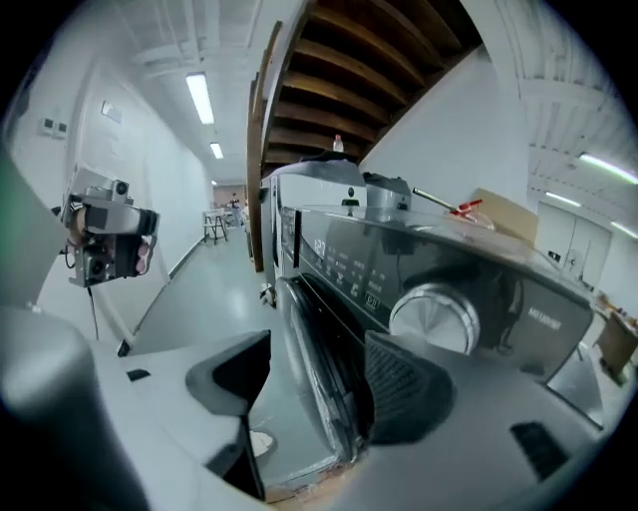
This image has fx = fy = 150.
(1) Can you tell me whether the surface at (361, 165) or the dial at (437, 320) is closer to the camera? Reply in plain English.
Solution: The dial at (437, 320) is closer to the camera.
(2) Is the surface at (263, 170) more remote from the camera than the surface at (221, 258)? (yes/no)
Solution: no
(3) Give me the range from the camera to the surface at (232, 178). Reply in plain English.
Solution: Maybe 12.5 feet.
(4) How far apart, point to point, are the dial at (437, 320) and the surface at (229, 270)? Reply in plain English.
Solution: Just about 7.5 feet.
